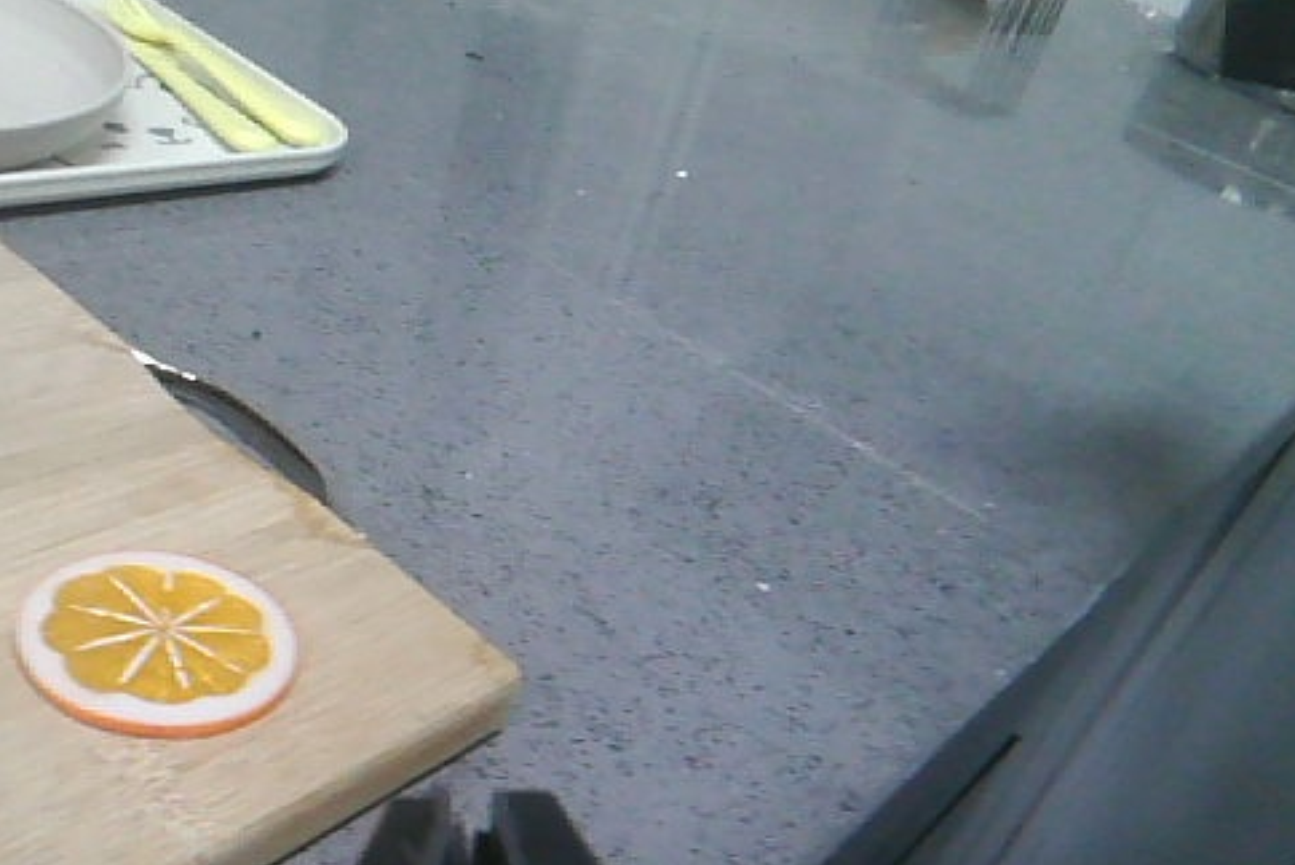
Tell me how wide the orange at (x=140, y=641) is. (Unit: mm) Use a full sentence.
Measured across, the orange at (x=140, y=641) comes to 58 millimeters.
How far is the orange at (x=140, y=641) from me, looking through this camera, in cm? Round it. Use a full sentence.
The camera is separated from the orange at (x=140, y=641) by 28 centimeters.
